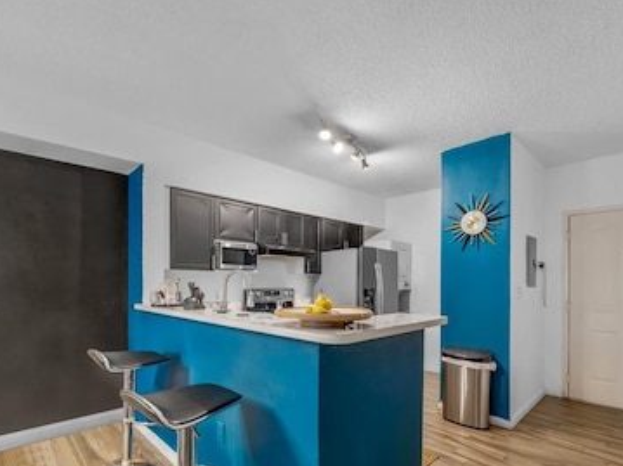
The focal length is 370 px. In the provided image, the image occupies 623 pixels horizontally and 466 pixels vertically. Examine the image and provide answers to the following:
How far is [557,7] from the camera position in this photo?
201 centimetres

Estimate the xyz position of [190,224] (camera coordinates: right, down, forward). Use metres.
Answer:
(-1.15, -0.04, 3.39)

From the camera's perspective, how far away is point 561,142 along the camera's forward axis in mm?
3687

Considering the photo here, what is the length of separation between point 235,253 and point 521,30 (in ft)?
8.75

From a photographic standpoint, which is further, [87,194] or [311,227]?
[311,227]

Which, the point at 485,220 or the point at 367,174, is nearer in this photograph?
the point at 485,220

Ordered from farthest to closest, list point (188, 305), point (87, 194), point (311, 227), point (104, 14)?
1. point (311, 227)
2. point (87, 194)
3. point (188, 305)
4. point (104, 14)

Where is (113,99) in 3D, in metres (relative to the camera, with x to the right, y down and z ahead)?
(-1.51, -0.97, 2.85)

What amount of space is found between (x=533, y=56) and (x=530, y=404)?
10.2 feet

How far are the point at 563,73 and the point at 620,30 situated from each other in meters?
0.41

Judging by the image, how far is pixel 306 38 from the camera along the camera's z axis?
7.20ft

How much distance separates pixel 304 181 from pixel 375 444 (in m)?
3.46

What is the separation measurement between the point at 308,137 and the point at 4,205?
8.26 ft

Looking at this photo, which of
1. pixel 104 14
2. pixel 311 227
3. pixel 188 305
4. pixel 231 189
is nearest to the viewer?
pixel 104 14

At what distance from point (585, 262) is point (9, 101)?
17.5 ft

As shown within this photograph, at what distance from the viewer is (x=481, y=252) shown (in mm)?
3479

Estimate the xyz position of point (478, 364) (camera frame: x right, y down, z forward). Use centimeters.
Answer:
(144, 119, 313)

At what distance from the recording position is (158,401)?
1423 millimetres

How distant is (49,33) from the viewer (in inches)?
83.8

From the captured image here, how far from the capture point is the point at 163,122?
10.6ft

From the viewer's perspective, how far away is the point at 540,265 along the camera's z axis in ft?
13.3

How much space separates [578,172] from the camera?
4.18 meters

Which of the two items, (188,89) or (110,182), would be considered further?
(110,182)
